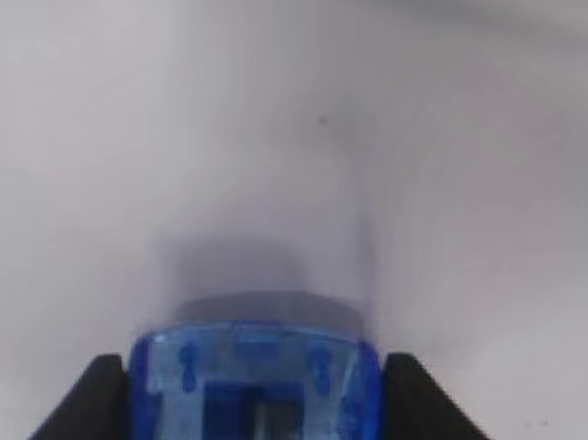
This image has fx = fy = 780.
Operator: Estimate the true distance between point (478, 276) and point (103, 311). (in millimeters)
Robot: 56
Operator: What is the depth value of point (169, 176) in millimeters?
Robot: 108
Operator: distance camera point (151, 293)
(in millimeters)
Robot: 116
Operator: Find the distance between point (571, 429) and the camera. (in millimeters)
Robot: 129
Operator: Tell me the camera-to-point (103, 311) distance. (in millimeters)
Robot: 117
